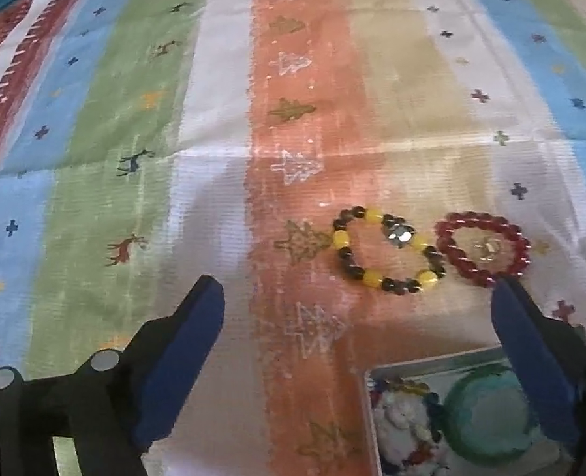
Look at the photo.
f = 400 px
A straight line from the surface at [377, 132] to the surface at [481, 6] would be 0.308 m long.
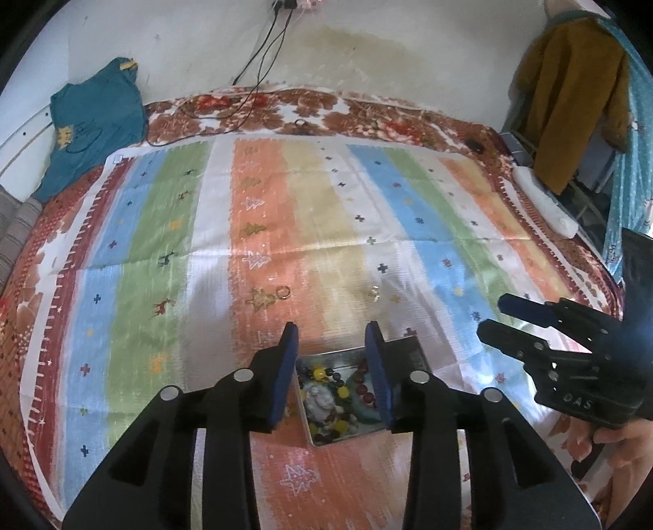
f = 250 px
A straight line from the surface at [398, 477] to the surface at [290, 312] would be 0.253 m long.
